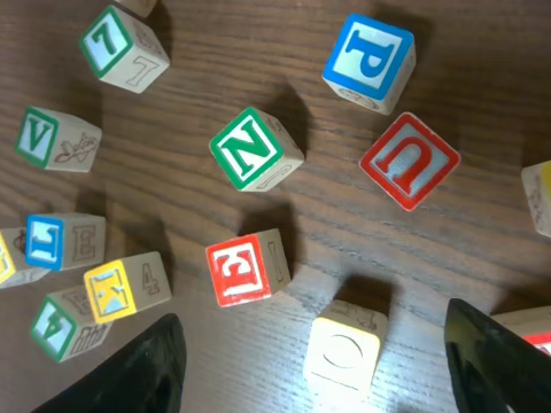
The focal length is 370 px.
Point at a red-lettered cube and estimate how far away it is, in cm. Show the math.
Position in the image: (247, 262)
Endpoints: (211, 277), (286, 259)
Span in pixels = √((286 − 211)² + (277 − 259)²) = 77 px
Actual span ≈ 3.9 cm
Depth = focal length × actual span / span in pixels = 370 × 3.9 / 77 = 18.7 cm
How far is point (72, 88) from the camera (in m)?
0.248
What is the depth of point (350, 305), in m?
0.186
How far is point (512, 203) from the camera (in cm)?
16.6
